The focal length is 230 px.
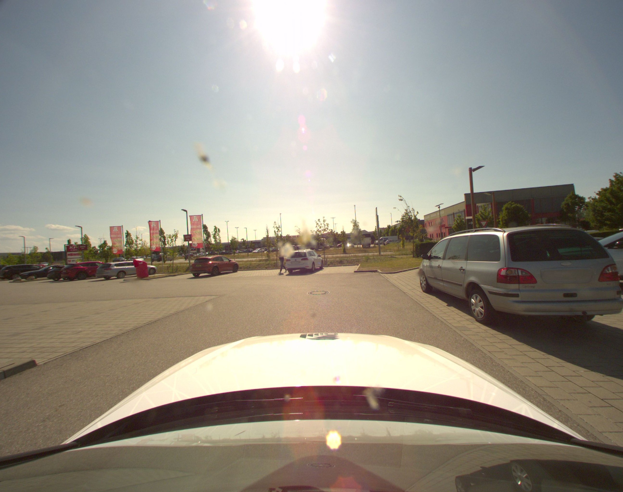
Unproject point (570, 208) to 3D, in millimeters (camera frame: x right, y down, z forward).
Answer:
(51727, -7224, 47266)

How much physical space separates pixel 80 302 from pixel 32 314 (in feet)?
6.05

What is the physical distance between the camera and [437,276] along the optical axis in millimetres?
6054

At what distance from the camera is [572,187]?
53.5m

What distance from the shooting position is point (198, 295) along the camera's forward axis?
8.31 meters

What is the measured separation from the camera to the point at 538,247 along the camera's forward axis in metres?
3.75

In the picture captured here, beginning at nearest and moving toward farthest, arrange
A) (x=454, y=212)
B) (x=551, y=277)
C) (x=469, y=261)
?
(x=551, y=277)
(x=469, y=261)
(x=454, y=212)

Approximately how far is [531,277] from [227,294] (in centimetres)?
817

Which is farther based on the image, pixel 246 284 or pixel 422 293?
pixel 246 284

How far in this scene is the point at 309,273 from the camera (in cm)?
1448

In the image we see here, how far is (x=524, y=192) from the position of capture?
5473 centimetres

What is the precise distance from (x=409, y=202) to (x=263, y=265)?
17704 mm

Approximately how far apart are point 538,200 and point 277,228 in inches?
2503

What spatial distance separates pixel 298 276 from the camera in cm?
1293

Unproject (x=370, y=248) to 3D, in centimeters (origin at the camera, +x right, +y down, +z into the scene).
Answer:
(1243, 87, 5342)

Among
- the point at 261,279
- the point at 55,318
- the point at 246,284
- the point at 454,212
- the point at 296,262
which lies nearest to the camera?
the point at 55,318

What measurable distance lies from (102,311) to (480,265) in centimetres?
949

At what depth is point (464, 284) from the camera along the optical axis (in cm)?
474

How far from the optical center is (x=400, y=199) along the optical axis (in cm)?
2220

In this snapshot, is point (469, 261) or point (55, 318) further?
point (55, 318)

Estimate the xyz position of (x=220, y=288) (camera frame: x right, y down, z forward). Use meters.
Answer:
(-4.10, 1.85, 9.97)

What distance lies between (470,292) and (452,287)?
2.35 ft

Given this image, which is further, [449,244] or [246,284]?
[246,284]
